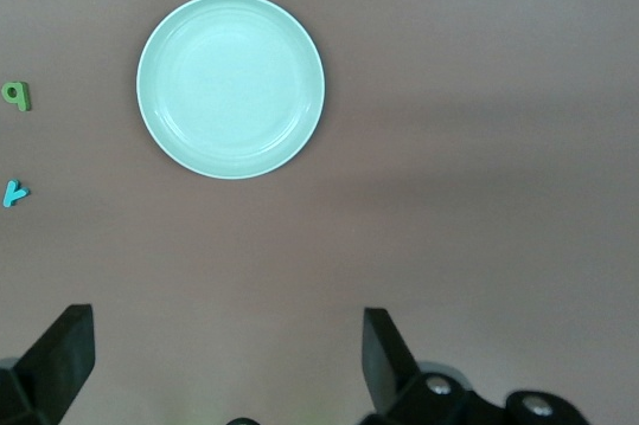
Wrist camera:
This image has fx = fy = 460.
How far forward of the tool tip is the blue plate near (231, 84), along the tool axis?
13.9in.
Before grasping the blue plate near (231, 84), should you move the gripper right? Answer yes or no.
No.
